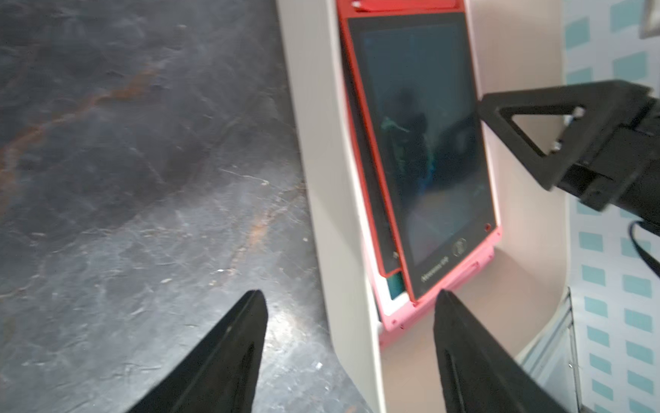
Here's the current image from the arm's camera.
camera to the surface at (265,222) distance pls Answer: 17.4 centimetres
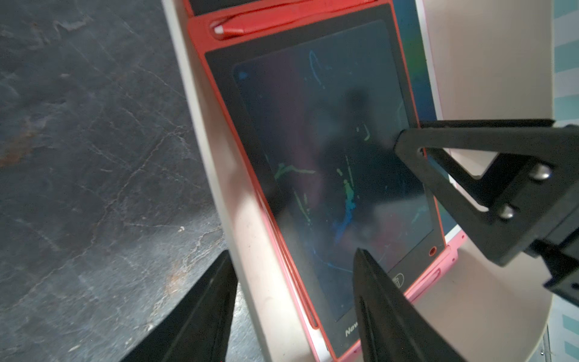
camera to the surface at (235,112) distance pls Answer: 9.9 centimetres
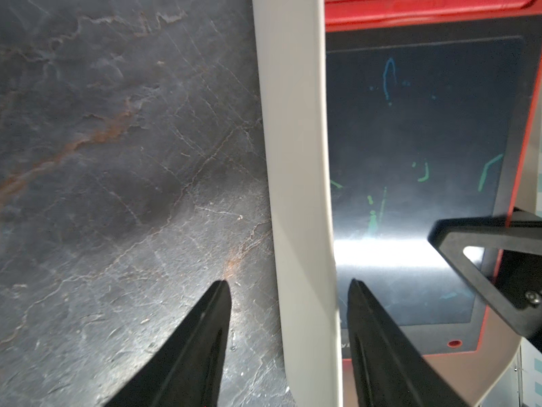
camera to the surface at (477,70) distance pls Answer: 11.6 centimetres
